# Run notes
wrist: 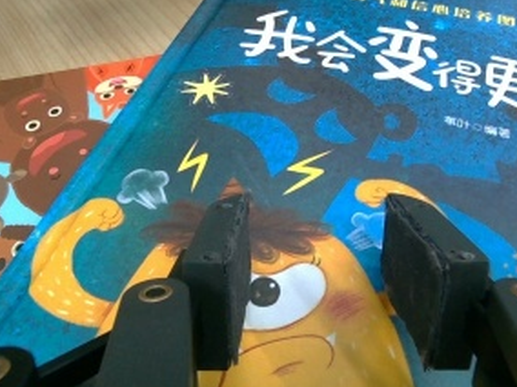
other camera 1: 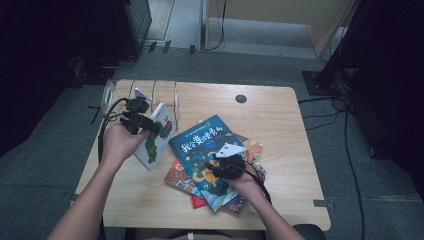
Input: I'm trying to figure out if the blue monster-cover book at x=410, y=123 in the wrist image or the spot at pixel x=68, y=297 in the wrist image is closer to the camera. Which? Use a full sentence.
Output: Between the blue monster-cover book at x=410, y=123 in the wrist image and the spot at pixel x=68, y=297 in the wrist image, the one closer to the camera is the spot at pixel x=68, y=297 in the wrist image.
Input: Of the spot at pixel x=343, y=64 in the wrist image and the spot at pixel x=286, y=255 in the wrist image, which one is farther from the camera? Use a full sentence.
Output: Of the spot at pixel x=286, y=255 in the wrist image and the spot at pixel x=343, y=64 in the wrist image, the one sitting further away is the spot at pixel x=343, y=64 in the wrist image.
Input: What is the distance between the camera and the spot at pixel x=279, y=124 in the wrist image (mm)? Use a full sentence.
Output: The photo places the spot at pixel x=279, y=124 in the wrist image at a depth of 139 millimeters.
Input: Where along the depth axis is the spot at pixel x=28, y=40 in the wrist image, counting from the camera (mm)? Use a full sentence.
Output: The camera's distance to the spot at pixel x=28, y=40 in the wrist image comes out to 224 millimeters.
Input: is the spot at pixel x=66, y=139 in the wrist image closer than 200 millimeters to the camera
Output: yes
